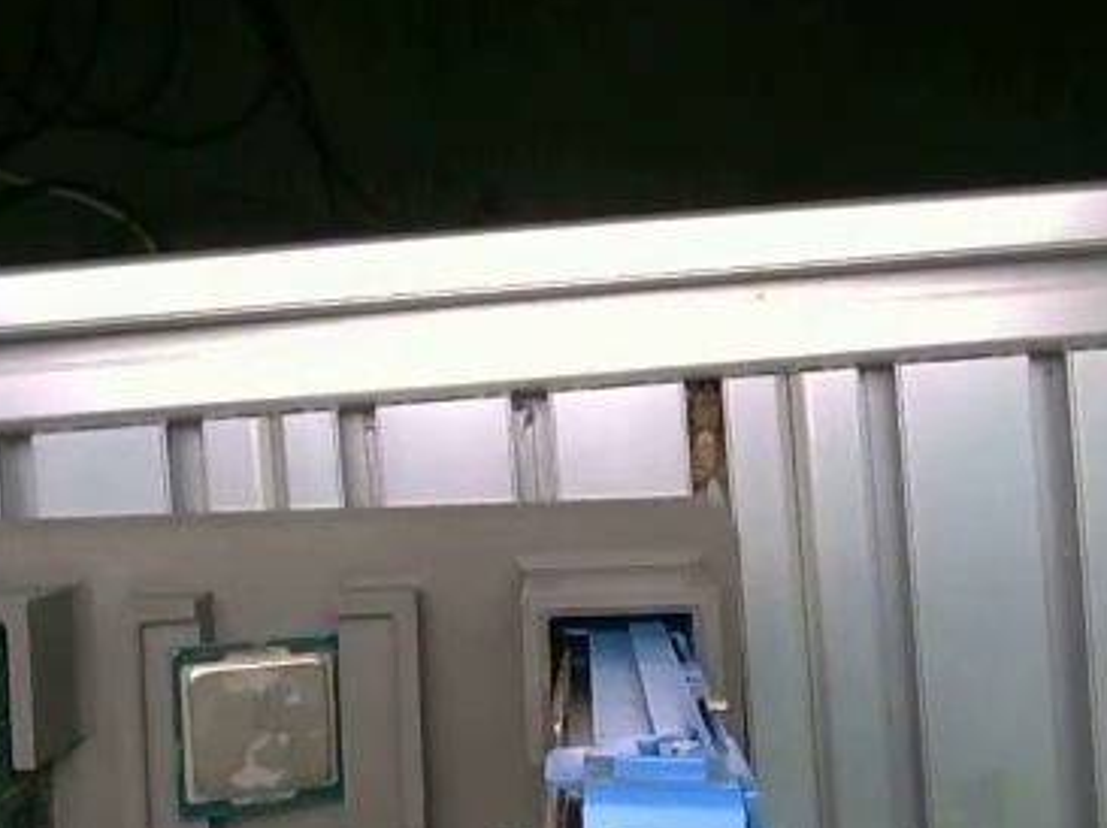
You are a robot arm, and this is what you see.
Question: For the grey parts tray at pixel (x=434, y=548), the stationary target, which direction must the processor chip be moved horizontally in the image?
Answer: right

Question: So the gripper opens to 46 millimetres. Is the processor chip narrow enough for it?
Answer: yes

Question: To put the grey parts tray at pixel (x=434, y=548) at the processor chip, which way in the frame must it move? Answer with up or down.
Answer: down

